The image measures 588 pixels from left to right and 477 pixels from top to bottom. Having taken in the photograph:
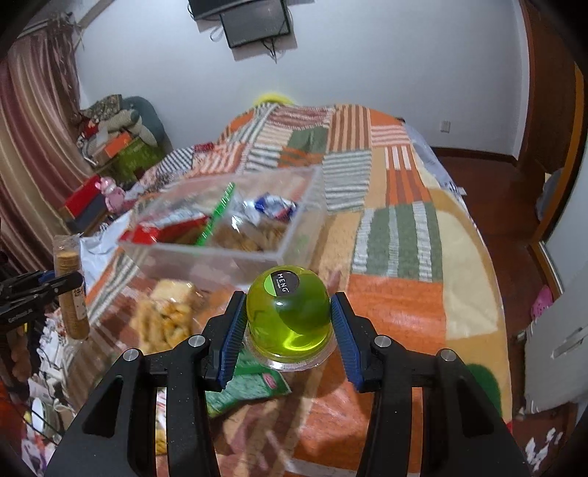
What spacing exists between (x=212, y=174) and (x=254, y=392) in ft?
1.716

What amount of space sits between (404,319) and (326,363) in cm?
8.0

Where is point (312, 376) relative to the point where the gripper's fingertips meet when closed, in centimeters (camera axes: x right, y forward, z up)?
(1.9, 2.8, -6.9)

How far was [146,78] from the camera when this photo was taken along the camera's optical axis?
44.88 inches

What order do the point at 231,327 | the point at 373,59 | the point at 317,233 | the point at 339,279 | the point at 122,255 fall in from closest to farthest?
1. the point at 231,327
2. the point at 339,279
3. the point at 317,233
4. the point at 122,255
5. the point at 373,59

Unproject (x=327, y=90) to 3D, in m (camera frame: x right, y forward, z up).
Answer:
(0.261, 1.231, 1.004)

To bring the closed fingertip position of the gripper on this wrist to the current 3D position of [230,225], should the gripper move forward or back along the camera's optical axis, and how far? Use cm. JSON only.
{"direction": "forward", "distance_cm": 8.3}

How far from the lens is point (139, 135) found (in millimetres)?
1310

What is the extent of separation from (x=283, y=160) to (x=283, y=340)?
51.9 cm

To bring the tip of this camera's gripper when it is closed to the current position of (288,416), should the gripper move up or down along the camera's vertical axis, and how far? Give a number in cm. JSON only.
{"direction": "down", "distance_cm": 9.3}

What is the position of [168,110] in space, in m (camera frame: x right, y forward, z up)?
(-0.920, 1.365, 1.036)

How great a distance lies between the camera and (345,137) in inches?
22.08

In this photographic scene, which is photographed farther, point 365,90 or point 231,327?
point 365,90

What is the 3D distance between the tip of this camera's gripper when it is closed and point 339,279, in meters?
0.109

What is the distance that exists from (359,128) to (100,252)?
964 millimetres

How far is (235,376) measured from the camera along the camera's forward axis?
14.8 cm

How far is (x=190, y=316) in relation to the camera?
0.163 meters

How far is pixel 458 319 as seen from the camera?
16.0 cm

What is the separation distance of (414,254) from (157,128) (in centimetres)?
184.0

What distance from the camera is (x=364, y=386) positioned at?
0.060m

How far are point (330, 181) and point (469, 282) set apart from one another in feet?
1.096

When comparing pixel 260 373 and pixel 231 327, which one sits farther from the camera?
pixel 260 373

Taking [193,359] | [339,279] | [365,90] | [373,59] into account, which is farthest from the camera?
[365,90]

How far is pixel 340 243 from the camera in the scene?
0.834 ft

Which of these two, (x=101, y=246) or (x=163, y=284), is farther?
(x=101, y=246)

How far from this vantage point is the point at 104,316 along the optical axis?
248 millimetres

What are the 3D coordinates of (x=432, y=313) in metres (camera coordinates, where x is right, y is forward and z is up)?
(0.134, 0.172, -0.065)
